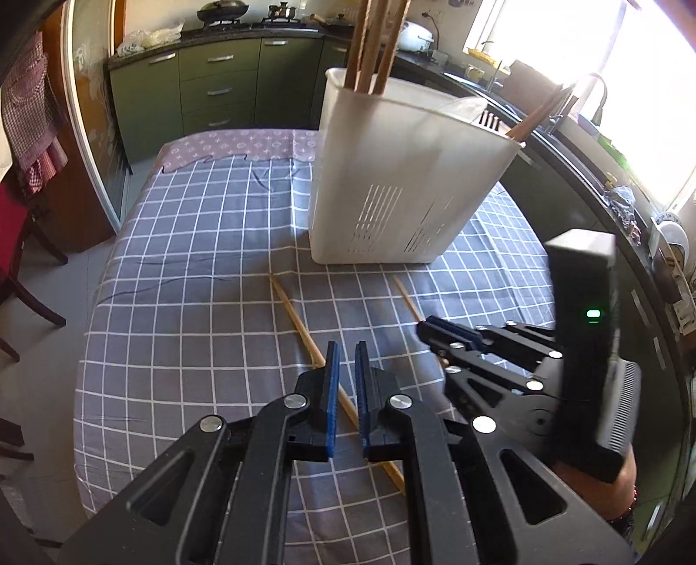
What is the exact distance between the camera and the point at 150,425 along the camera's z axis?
13.6cm

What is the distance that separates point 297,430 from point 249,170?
313 millimetres

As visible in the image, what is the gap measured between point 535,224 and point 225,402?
911 mm

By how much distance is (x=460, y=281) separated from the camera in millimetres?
269

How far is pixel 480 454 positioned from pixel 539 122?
0.207 meters

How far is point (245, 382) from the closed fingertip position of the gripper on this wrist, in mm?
92

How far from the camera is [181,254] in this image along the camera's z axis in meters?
0.217

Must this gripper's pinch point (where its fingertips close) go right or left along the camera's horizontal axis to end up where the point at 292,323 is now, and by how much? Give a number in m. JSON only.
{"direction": "left", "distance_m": 0.042}

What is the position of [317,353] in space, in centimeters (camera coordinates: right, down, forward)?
(-2.1, 5.2, 19.6)

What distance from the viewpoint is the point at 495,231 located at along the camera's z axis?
1.118ft

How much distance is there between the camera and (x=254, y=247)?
0.239 m

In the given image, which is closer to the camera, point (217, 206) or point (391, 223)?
point (391, 223)

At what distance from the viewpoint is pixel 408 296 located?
244 millimetres

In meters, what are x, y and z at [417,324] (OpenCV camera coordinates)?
(0.058, 0.032, 0.211)

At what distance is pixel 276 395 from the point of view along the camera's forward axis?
0.574 ft

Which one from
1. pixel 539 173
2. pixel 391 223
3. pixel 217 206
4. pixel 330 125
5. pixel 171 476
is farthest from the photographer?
pixel 539 173

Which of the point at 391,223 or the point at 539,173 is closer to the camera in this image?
the point at 391,223

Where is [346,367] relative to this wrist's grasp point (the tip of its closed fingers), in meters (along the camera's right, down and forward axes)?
(0.001, 0.028, 0.067)

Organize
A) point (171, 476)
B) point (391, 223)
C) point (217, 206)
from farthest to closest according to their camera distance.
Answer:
point (217, 206) > point (391, 223) > point (171, 476)

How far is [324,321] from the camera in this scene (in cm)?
21.4

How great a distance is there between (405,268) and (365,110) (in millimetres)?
170

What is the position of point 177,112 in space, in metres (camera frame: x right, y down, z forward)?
(-0.973, -0.994, 1.078)

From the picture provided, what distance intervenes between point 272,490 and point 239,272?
200mm

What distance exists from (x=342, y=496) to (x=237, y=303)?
169 millimetres

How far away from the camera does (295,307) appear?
8.46 inches

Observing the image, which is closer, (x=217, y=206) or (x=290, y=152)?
(x=217, y=206)

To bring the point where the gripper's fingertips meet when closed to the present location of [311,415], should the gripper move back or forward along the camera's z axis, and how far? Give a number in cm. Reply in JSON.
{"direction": "back", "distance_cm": 5.4}
